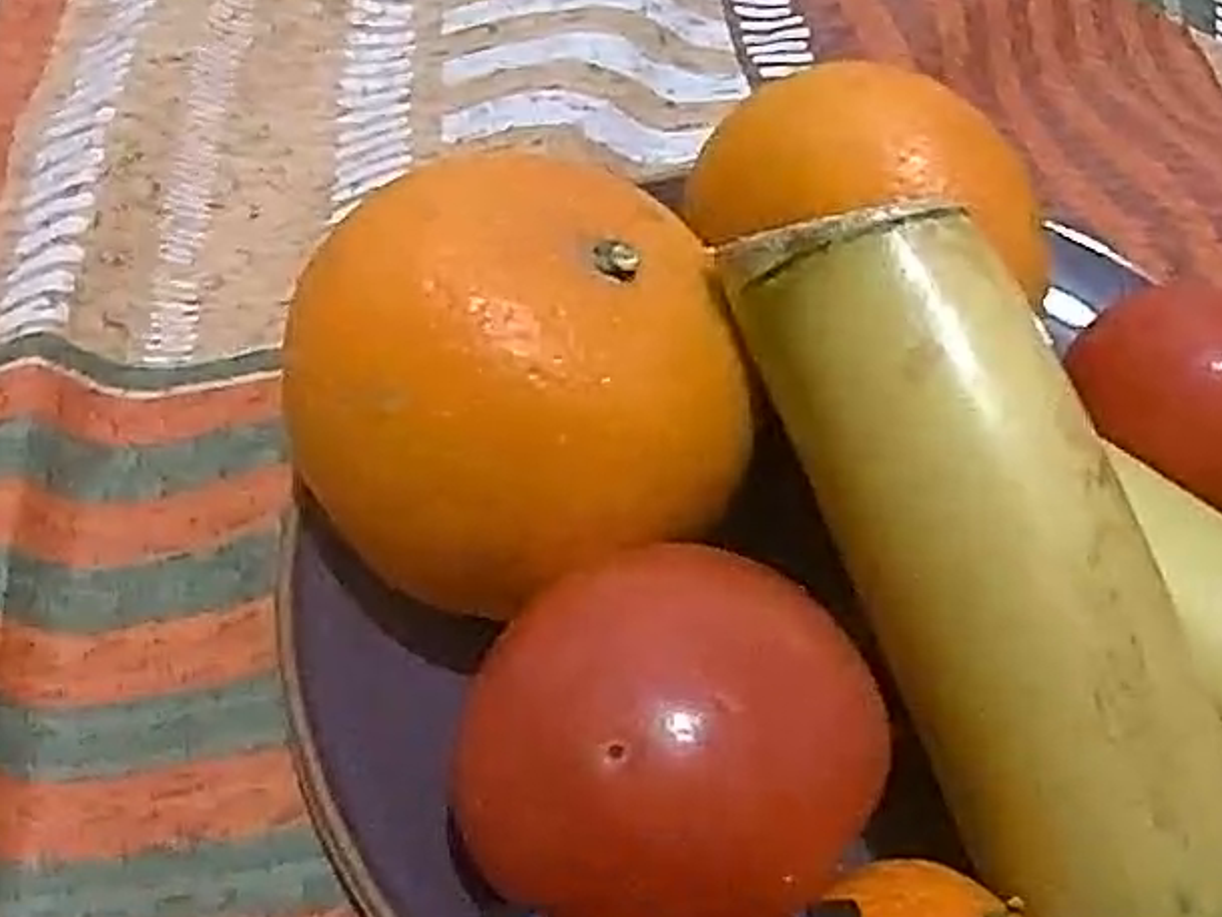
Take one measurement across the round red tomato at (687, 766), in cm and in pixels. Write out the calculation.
Physical size ≈ 4.5 cm
Endpoints: (499, 641), (837, 867)
Size in the image = √((837 − 499)² + (867 − 641)²) = 407 px
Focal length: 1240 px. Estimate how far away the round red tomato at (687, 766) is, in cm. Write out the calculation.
Depth = focal length × physical size / size in the image = 1240 × 4.5 / 407 = 13.7 cm
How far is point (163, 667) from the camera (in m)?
0.169
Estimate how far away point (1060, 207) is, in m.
0.265
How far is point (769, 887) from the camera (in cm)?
13.2
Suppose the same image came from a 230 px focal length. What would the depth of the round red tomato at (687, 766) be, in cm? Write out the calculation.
Depth = focal length × physical size / size in the image = 230 × 4.5 / 407 = 2.5 cm
